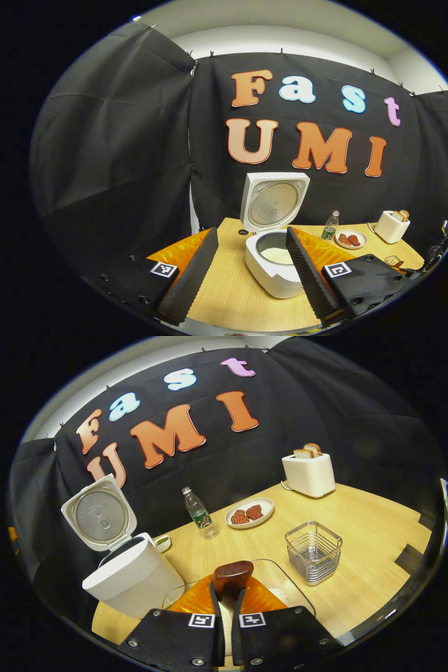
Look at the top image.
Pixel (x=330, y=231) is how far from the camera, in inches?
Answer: ~18.6 inches
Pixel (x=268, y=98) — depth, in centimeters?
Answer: ~79.8 centimeters
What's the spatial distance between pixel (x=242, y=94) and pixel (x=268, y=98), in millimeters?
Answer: ~173 millimeters
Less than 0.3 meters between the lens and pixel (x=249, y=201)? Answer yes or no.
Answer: no
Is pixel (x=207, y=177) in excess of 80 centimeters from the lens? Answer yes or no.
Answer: yes
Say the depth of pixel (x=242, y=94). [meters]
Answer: ~0.850 meters
